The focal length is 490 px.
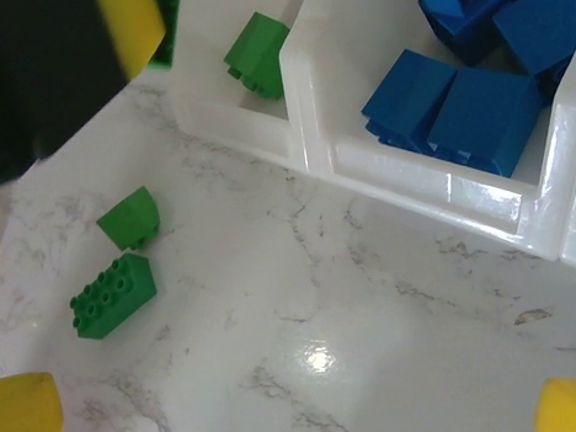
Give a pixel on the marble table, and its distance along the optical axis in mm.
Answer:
(368, 321), 244 mm

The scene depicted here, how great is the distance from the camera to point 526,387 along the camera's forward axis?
197 millimetres

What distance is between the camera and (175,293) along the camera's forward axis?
1.078 feet

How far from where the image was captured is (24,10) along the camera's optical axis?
0.123 metres

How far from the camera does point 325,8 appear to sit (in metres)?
0.213

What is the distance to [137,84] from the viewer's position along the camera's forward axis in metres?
0.432

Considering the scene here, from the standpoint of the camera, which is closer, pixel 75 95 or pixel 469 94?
pixel 75 95

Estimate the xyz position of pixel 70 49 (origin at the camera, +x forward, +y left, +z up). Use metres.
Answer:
(0.132, 0.059, 0.045)

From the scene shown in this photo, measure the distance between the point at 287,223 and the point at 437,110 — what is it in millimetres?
111

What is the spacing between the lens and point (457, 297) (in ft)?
0.732

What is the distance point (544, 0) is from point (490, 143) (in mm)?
67

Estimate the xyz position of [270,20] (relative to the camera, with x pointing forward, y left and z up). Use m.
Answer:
(0.303, 0.011, 0.123)

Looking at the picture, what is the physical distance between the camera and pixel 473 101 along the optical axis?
0.209 m

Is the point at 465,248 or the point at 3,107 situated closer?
the point at 3,107

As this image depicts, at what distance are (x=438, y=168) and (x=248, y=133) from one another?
0.120 m

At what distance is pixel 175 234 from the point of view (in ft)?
1.134

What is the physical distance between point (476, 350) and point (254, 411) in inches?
4.94

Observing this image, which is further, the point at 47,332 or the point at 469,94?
the point at 47,332
